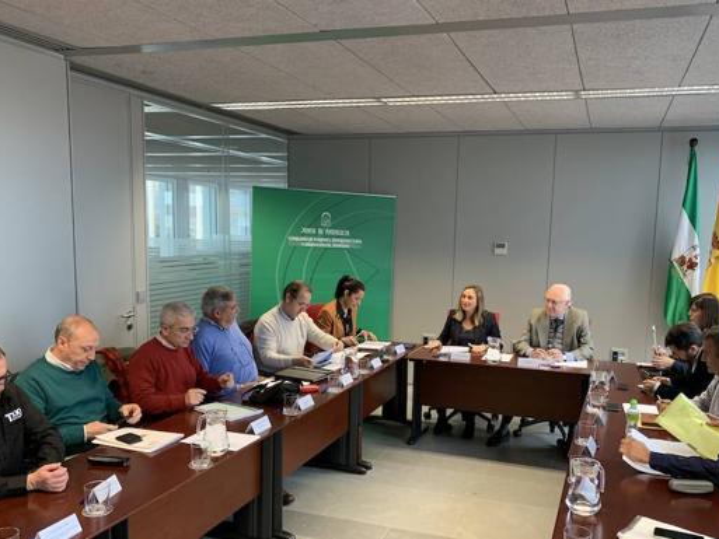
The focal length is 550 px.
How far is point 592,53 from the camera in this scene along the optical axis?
2940 mm

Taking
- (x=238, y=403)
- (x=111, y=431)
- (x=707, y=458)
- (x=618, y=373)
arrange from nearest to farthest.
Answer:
(x=707, y=458) → (x=111, y=431) → (x=238, y=403) → (x=618, y=373)

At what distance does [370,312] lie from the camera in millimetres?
5997

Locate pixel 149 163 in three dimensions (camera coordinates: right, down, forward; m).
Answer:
(-1.66, -0.85, 4.48)

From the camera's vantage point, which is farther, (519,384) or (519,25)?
(519,384)

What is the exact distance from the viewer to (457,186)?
5884 mm

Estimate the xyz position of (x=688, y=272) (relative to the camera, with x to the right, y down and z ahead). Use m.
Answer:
(3.03, 0.03, 4.94)

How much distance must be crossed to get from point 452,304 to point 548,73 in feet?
10.2

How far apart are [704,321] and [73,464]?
356cm

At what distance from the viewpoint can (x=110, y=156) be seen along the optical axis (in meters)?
4.12

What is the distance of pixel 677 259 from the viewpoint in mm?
4976

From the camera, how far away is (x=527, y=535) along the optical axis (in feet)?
9.85

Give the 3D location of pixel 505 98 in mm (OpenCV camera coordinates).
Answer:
(1103, -1292, 4129)

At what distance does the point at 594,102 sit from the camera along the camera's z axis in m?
4.17

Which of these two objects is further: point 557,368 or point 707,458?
point 557,368

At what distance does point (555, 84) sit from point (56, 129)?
3.15 m

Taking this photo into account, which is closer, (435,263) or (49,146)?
(49,146)

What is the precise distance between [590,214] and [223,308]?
3.78 metres

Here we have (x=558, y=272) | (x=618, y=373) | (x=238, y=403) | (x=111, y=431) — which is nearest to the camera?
(x=111, y=431)

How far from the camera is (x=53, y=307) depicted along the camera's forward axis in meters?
3.44

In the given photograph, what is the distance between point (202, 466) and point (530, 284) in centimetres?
428

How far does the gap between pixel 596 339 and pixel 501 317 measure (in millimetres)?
969

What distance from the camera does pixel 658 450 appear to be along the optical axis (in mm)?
2285
